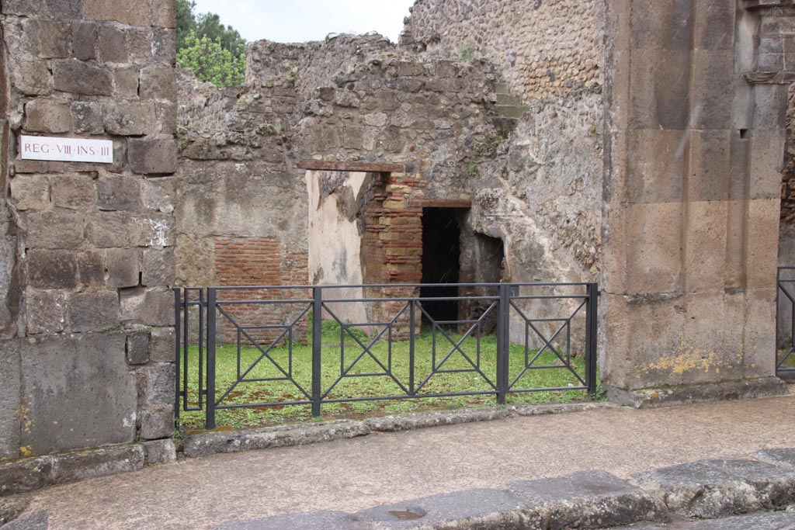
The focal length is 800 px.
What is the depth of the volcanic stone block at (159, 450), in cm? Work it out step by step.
Opposite edges: (144, 453), (176, 449)
Physical size ≈ 20.5 cm
Size in the image = √((176 - 144)² + (453 - 449)²) = 32 px
Depth = focal length · physical size / size in the image = 800 · 20.5 / 32 = 512.5 cm
